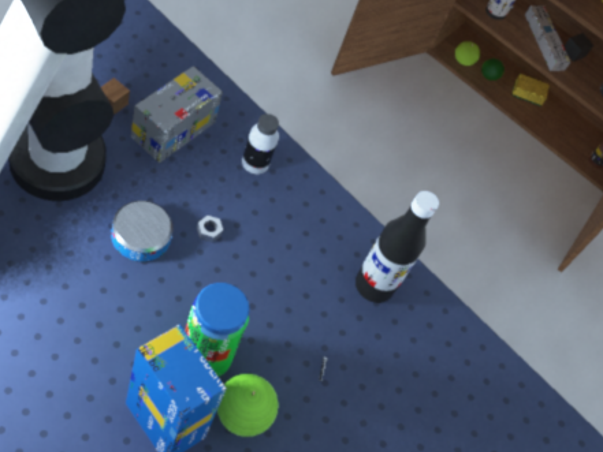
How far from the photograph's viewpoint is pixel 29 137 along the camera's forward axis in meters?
1.34

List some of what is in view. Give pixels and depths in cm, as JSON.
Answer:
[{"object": "can", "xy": [141, 231], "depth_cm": 134.6}, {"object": "box", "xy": [175, 114], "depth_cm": 140.8}, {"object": "bottle", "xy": [261, 144], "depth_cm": 141.9}]

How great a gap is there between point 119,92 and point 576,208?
1.69 meters

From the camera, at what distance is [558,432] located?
137.4cm

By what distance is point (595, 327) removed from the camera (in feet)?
8.48

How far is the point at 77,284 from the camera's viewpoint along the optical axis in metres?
1.32

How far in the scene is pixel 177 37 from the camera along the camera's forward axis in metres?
1.59

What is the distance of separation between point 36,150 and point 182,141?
0.23 meters

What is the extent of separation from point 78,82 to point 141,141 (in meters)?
0.25

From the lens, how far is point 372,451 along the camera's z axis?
1297 mm

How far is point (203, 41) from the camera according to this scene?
279.0 centimetres

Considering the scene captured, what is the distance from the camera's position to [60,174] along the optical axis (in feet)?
4.47

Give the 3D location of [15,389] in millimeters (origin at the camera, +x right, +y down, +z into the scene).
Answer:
(-365, 209, 1228)

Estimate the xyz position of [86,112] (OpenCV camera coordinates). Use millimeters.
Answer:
(-278, -147, 1243)
